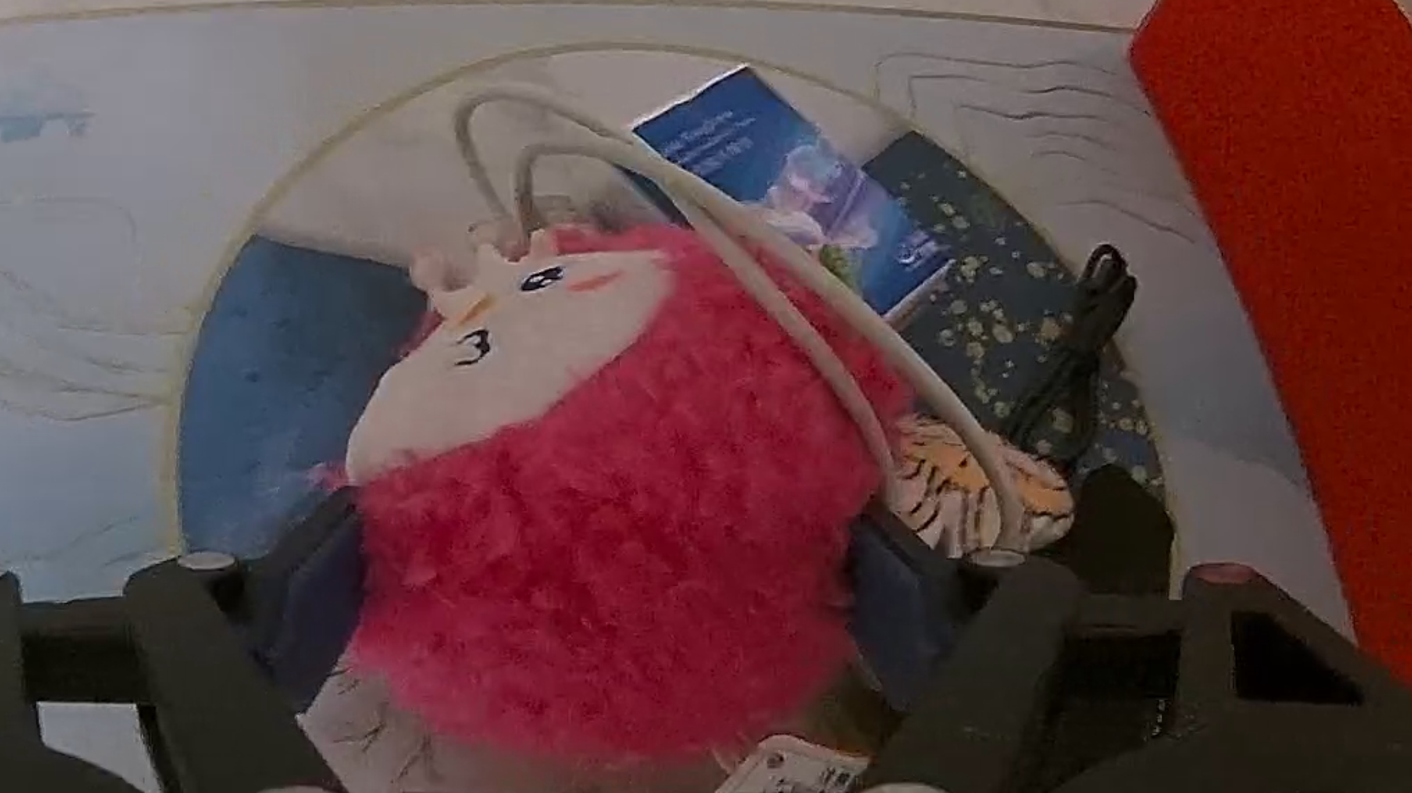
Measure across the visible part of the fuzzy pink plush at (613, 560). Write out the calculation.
Actual span ≈ 7.4 cm
Opposite edges: (472, 741), (787, 338)
Span in the image = √((787 - 472)² + (741 - 338)²) = 512 px
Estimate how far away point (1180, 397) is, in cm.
26.2
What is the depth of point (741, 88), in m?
0.260
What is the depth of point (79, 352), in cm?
21.5
